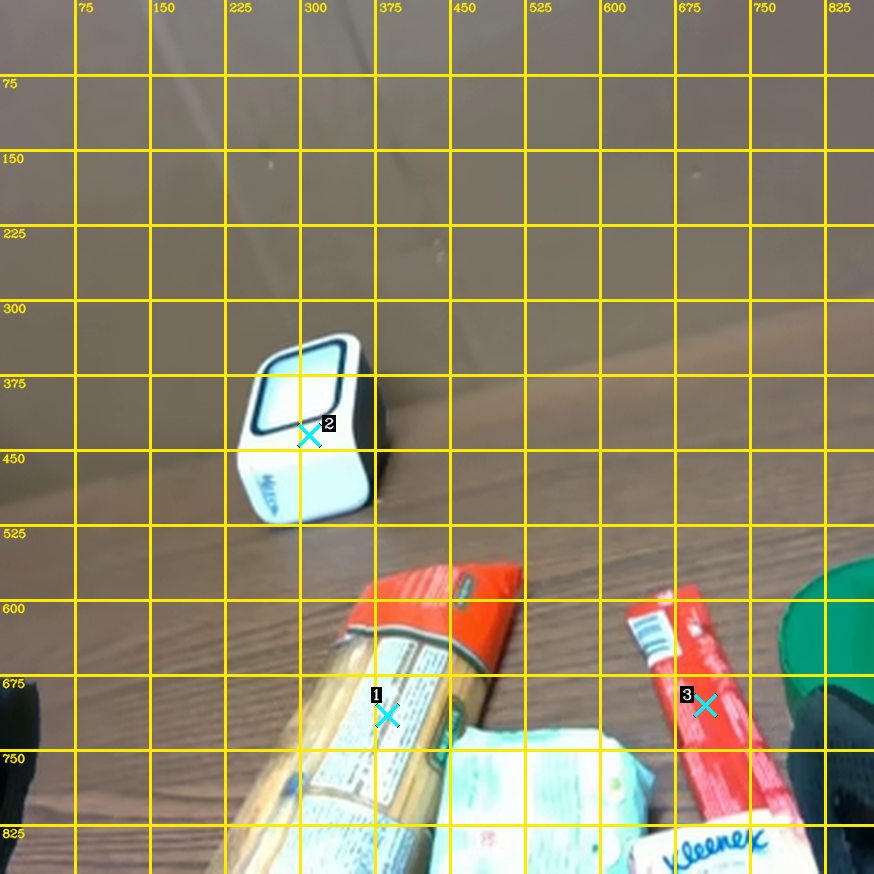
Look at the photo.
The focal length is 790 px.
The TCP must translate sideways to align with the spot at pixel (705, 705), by 11 centimetres to the right.
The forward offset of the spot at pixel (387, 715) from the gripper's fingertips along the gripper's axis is 17 centimetres.
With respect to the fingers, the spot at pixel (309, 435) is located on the left.
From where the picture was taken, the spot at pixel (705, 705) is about 29 centimetres away.
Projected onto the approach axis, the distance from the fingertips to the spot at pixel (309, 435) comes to 41 centimetres.
